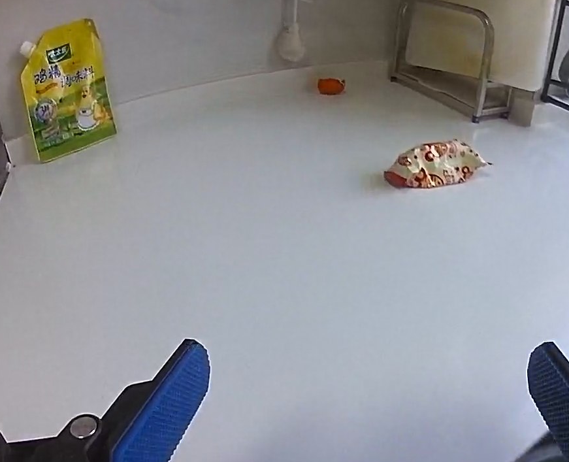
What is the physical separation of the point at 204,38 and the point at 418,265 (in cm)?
45.6

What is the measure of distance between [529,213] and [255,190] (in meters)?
0.278

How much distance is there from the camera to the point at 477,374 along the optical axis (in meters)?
0.215

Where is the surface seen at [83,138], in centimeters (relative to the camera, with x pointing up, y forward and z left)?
(12.6, 50.8, 29.1)

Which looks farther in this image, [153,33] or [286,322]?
[153,33]

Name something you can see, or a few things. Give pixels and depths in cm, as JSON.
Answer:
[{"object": "cutting board rack", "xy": [488, 56], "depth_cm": 46.2}, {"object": "small orange scrap", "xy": [330, 86], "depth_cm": 61.4}, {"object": "snack wrapper", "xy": [435, 165], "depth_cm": 38.2}, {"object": "white tabletop", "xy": [304, 266], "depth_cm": 30.7}]

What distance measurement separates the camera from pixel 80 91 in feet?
1.595

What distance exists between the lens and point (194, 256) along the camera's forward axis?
1.061ft

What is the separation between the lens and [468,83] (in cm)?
53.8

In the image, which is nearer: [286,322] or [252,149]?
[286,322]

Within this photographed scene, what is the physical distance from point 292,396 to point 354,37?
0.601m

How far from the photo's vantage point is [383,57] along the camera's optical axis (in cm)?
67.1

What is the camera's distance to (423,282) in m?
0.283

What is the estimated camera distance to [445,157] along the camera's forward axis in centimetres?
38.3

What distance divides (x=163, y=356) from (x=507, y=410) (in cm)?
21.7

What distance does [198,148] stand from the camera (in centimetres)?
48.5

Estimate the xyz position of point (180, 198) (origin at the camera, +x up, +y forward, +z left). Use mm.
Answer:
(32, 395, 106)
